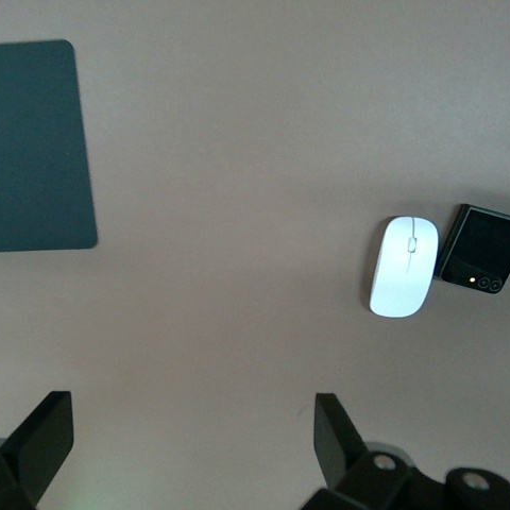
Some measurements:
[request] Which half of the photo should I crop off to keep the mouse, left or right?
A: right B: left
[reply] B
[request] Would shifting the gripper to the right, as the camera sees it, shrink its sideways misalignment with the mouse?
A: yes B: no
[reply] A
[request] To centre the phone in a zoomed-in view, which direction should the image itself be dragged, left or right?
A: left B: right
[reply] A
